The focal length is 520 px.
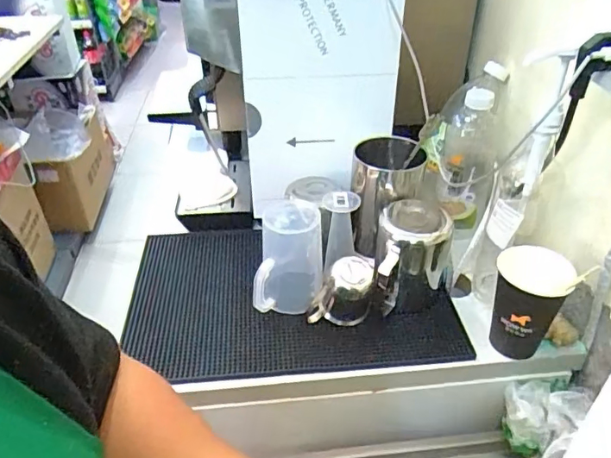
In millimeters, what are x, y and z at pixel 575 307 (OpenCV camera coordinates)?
(363, 106, 688)

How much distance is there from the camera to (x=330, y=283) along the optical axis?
2.188ft

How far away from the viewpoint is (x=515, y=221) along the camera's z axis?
0.657 m

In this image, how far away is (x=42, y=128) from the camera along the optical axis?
7.036 feet

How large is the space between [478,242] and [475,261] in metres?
0.033

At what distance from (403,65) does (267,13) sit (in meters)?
0.216

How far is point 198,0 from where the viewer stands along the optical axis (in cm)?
71.0

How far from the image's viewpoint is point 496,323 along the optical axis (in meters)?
0.635

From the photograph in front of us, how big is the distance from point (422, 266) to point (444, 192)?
166mm

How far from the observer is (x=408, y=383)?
0.652 meters

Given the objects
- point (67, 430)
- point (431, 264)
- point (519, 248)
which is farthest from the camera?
point (431, 264)

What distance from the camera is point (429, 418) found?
0.682 m

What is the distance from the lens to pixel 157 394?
34.8 cm

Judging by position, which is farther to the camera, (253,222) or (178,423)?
(253,222)

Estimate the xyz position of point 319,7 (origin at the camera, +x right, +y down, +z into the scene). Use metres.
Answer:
(0.019, -0.293, 0.685)

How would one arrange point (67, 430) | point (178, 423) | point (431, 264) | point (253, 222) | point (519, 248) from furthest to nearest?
1. point (253, 222)
2. point (431, 264)
3. point (519, 248)
4. point (178, 423)
5. point (67, 430)

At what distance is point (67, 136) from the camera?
2.227 meters

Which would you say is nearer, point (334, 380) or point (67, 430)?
point (67, 430)

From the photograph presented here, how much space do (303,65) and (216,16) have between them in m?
0.145

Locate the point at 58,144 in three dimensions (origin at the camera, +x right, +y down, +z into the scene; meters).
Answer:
(-1.012, -0.347, 2.155)

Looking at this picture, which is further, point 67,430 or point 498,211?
point 498,211

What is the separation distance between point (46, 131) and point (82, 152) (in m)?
0.174

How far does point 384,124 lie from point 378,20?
22.7 cm
